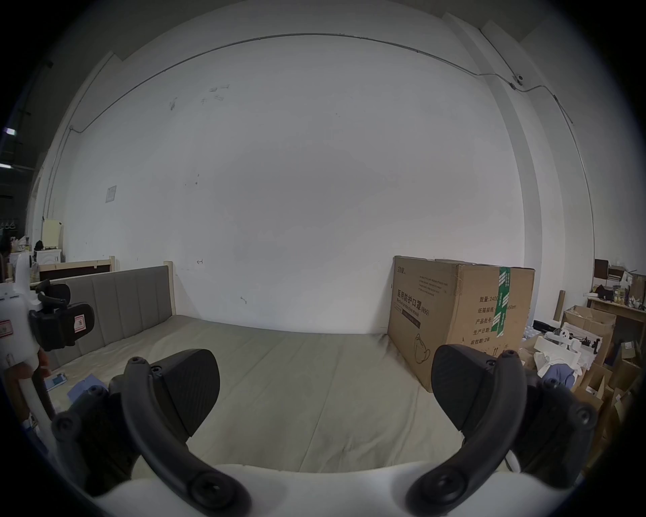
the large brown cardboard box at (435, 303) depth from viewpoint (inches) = 25.2
